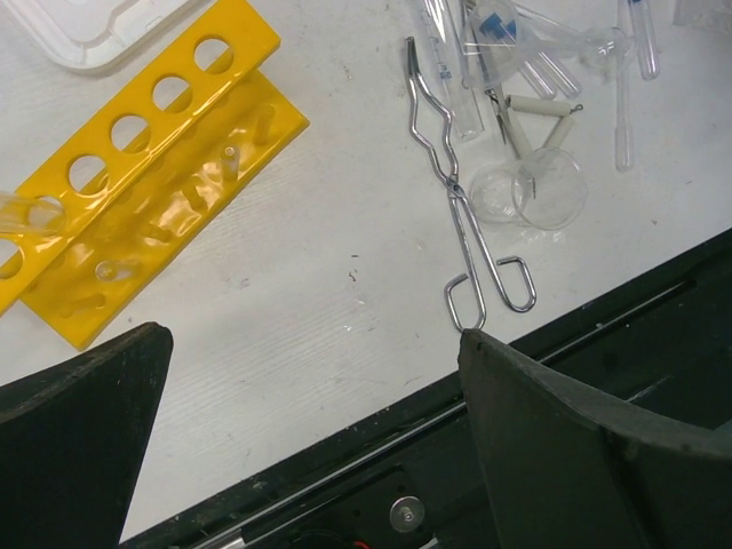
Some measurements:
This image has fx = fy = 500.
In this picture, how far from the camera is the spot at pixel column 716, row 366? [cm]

47.8 cm

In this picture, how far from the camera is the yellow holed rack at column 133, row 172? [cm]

26.2 cm

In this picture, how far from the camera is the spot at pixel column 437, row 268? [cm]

40.6 cm

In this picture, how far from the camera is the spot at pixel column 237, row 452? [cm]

37.1 cm

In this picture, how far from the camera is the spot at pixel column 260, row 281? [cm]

37.0 cm

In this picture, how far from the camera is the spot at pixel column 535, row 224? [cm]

42.7 cm

